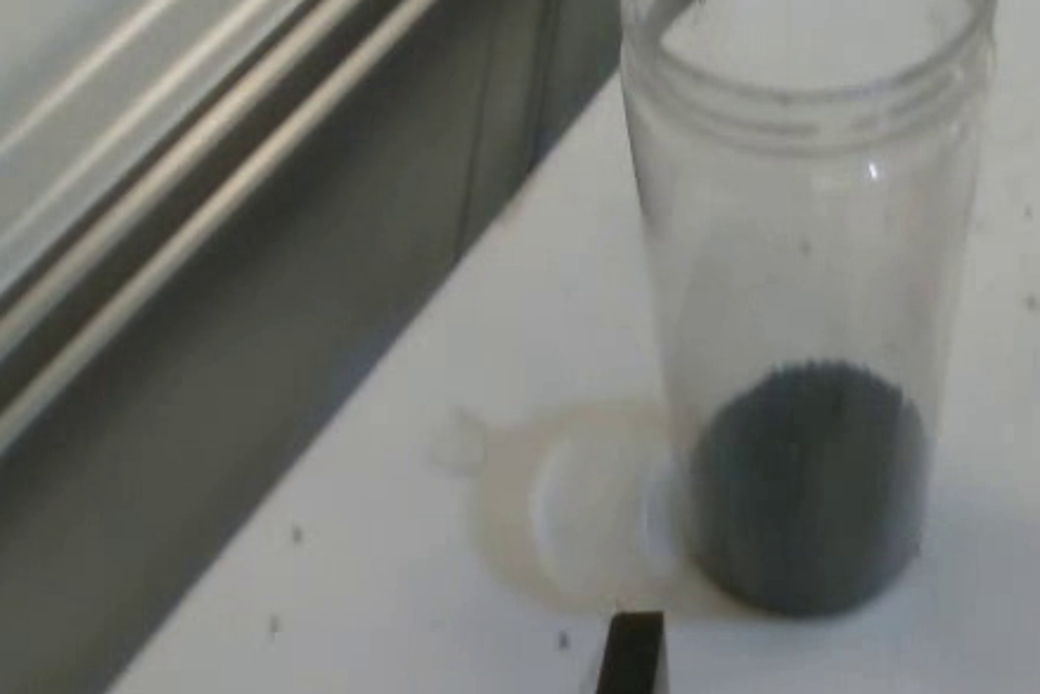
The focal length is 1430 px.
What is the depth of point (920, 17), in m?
0.254
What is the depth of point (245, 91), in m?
0.511
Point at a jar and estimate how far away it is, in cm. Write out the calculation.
Pixel: (809, 240)
Opposite edges: (643, 227), (967, 227)
Size in the image = 967 - 643 = 324 px
True size ≈ 5.9 cm
Distance = focal length × true size / size in the image = 1430 × 5.9 / 324 = 26.0 cm
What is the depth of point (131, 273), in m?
0.498
